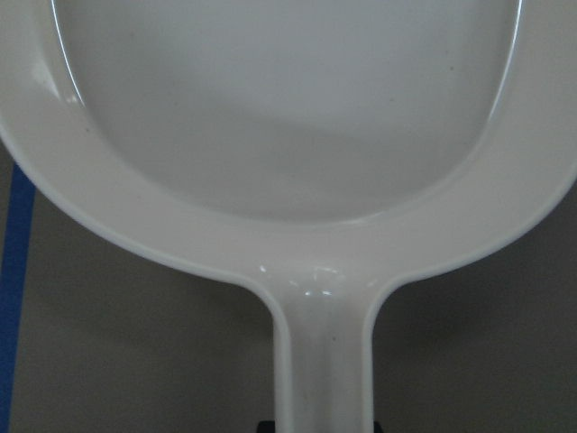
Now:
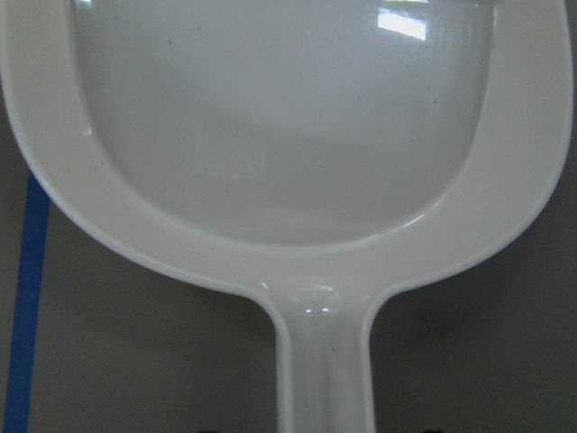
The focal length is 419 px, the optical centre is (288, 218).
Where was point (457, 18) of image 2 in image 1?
out of view
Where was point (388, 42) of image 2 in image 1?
out of view
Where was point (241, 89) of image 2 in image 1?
out of view
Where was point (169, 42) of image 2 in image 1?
out of view
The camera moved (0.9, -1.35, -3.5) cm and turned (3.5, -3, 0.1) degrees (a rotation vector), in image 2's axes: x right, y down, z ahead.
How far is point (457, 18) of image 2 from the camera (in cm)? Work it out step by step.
Same point in image 1: out of view, so can't triangulate
Depth by eye ≈ 20.1 cm
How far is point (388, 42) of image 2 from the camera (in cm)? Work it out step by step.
Same point in image 1: out of view, so can't triangulate
Depth by eye ≈ 19.9 cm
